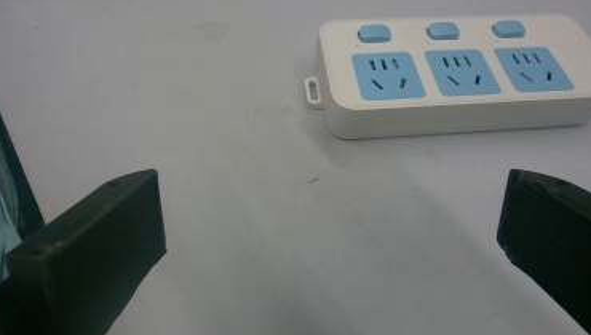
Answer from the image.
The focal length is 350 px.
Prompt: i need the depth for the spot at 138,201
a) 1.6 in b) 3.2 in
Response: b

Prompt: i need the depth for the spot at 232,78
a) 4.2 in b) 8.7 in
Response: b

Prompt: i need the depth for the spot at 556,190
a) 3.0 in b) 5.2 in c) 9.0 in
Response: a

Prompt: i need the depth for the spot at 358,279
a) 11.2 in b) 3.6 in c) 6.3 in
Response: c

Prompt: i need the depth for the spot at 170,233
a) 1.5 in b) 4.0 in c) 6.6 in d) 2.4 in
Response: c

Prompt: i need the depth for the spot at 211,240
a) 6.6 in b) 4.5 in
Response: a

